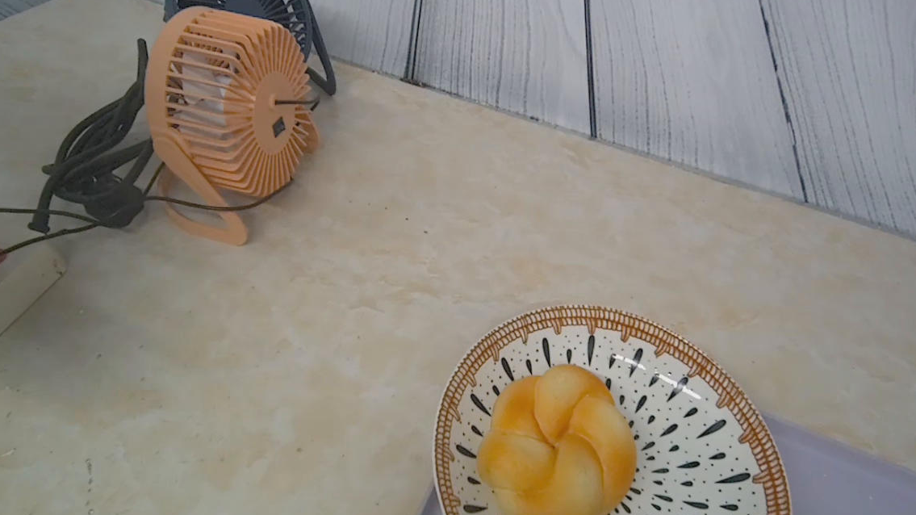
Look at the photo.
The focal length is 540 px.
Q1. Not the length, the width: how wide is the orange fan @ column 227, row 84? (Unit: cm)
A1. about 12.4 centimetres

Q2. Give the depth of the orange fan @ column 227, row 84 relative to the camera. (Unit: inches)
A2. about 14.9 inches

